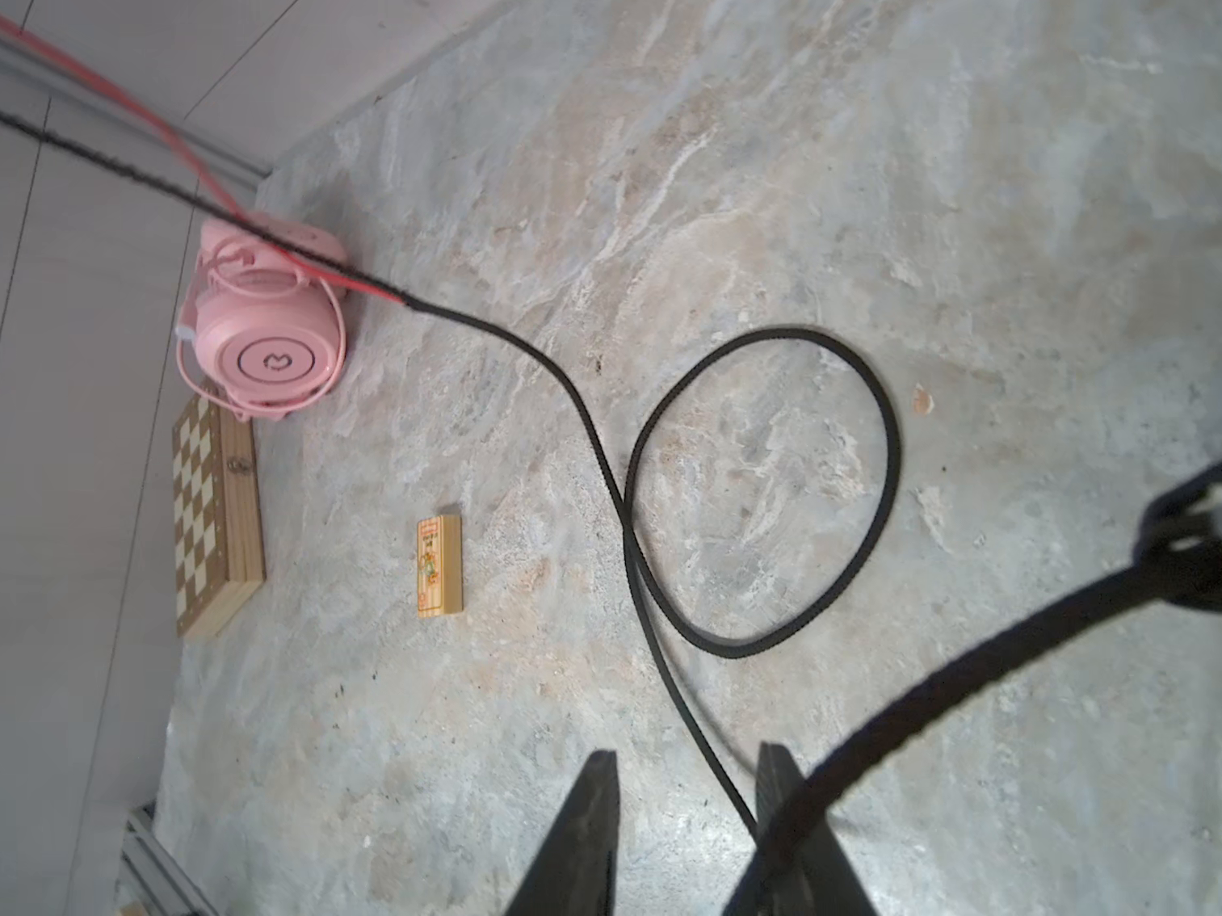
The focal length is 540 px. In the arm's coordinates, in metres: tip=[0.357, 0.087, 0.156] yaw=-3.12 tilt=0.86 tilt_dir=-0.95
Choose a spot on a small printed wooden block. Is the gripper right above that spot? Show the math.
Small printed wooden block: pixel (436, 530)
Where the gripper would land: (880, 676)
Gap right in the image ≈ -0.274 m
Gap up in the image ≈ 0.069 m
Image right, in the arm's axes = (cos(yaw), sin(yaw)) = (cos(-3.12), sin(-3.12)) = (-1.000, -0.022)
Image up, in the arm's axes = (-sin(yaw), cos(yaw)) = (0.022, -1.000)
Move = gap right × image right + gap up × image up = -0.274 × (-1.000, -0.022) + 0.069 × (0.022, -1.000) = (0.276, -0.063) m
Goal = tip + move = (0.357, 0.087) + (0.276, -0.063) = (0.633, 0.024) m
Distance to move = √(0.276² + (-0.063)²) = 0.283 m
Lined up (within 0.02 m)? 0.283 ≥ 0.02, so no
